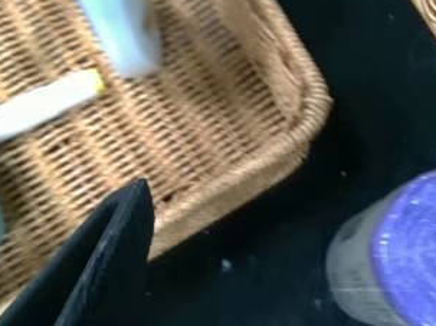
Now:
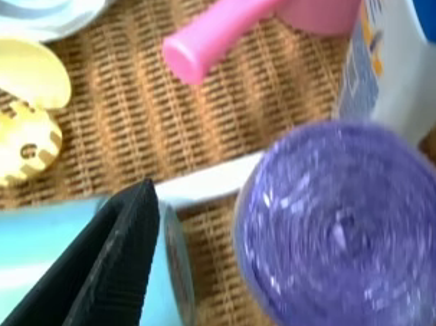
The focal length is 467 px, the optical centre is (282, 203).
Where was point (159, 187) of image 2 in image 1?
out of view
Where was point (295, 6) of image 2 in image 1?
out of view
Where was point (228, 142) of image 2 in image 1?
[8, 77]
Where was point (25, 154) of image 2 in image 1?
out of view
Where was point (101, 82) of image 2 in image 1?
out of view
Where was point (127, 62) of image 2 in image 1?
out of view
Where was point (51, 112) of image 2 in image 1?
out of view
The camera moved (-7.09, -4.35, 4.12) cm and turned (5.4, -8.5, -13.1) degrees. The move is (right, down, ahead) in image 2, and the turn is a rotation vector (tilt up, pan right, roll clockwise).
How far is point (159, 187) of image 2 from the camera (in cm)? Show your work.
In image 1: out of view, so can't triangulate
Depth by eye ≈ 23.9 cm
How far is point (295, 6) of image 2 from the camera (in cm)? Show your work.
In image 1: out of view, so can't triangulate
Depth by eye ≈ 24.5 cm
